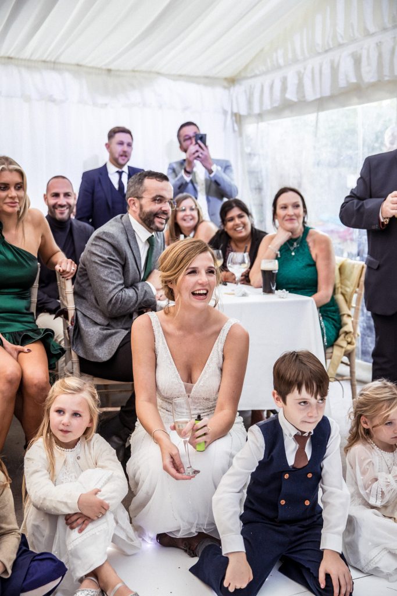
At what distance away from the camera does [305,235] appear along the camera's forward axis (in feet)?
11.7

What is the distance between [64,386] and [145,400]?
11.8 inches

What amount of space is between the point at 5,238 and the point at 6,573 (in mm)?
1523

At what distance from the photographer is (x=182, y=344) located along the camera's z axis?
2340 millimetres

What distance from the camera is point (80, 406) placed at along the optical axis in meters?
2.06

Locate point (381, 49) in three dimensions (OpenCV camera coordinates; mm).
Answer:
(1185, -1613, 3998)

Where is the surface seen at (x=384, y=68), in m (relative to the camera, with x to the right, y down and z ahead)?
(1.20, -1.47, 3.96)

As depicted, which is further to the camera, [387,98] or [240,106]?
[240,106]

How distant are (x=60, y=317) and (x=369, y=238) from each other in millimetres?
1777

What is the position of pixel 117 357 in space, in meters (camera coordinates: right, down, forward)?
(-0.38, 0.28, 2.86)

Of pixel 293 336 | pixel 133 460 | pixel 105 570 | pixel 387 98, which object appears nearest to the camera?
pixel 105 570

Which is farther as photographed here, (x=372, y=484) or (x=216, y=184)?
(x=216, y=184)

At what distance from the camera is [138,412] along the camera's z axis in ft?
7.29

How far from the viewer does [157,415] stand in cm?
221

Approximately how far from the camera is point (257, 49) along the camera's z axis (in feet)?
17.2

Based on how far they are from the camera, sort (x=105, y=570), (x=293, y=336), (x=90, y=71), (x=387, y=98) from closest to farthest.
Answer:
(x=105, y=570) < (x=293, y=336) < (x=387, y=98) < (x=90, y=71)

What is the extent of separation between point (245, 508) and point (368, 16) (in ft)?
10.9

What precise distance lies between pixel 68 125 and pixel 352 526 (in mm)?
4237

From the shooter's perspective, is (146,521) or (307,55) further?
(307,55)

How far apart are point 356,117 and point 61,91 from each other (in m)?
2.41

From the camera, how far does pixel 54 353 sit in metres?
2.73

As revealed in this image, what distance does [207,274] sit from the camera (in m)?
2.24

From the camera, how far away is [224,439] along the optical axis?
2.17 m
